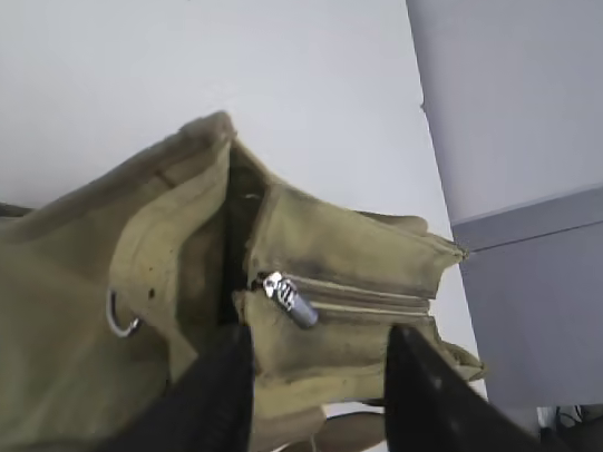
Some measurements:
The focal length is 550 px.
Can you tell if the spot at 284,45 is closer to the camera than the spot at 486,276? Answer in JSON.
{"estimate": true}

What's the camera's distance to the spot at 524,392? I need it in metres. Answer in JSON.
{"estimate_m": 1.273}

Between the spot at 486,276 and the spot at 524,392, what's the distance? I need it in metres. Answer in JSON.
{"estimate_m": 0.281}

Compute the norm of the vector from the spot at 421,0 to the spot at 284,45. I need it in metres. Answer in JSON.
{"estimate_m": 0.475}

